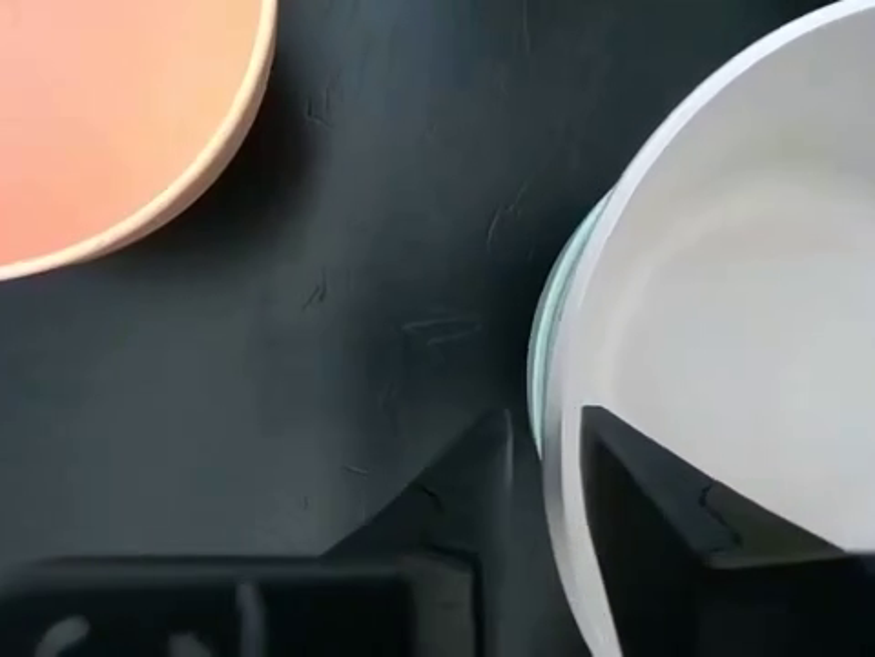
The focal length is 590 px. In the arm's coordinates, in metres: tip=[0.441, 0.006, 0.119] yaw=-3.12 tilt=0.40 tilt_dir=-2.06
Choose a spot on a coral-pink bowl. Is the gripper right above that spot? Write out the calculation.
Coral-pink bowl: at (81, 101)
Spot straight below the gripper: (455, 381)
Gap right in the image ≈ -0.128 m
Gap up in the image ≈ 0.097 m
Image right, in the arm's axes = (cos(yaw), sin(yaw)) = (cos(-3.12), sin(-3.12)) = (-1.000, -0.022)
Image up, in the arm's axes = (-sin(yaw), cos(yaw)) = (0.022, -1.000)
Move = gap right * image right + gap up * image up = -0.128 * (-1.000, -0.022) + 0.097 * (0.022, -1.000) = (0.130, -0.094) m
Goal = tip + move = (0.441, 0.006) + (0.130, -0.094) = (0.571, -0.088) m
Distance to move = sqrt(0.130^2 + (-0.094)^2) = 0.160 m
Lined up (within 0.02 m)? 0.160 >= 0.02, so no
